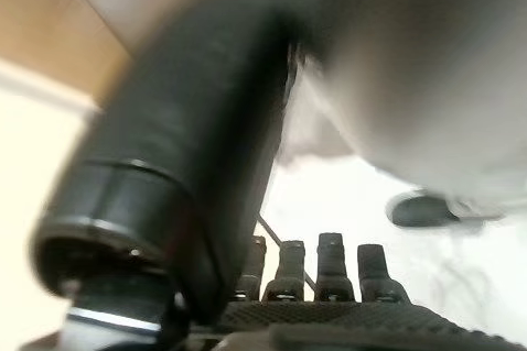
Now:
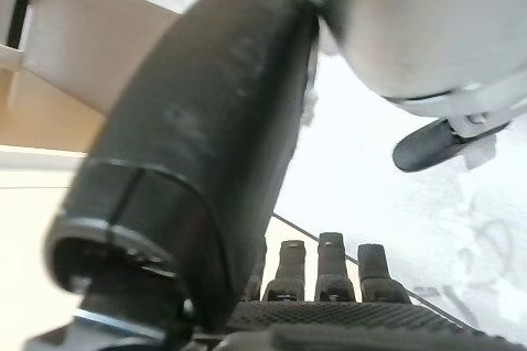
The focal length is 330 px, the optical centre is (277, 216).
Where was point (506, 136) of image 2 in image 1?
[495, 226]
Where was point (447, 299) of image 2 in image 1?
out of view
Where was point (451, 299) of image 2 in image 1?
out of view
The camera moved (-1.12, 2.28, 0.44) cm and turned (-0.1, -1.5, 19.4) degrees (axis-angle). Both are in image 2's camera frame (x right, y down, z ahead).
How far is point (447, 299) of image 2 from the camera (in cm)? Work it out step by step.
Same point in image 1: out of view, so can't triangulate
Depth by eye ≈ 67.9 cm
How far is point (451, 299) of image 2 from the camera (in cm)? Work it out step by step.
Same point in image 1: out of view, so can't triangulate
Depth by eye ≈ 67.6 cm
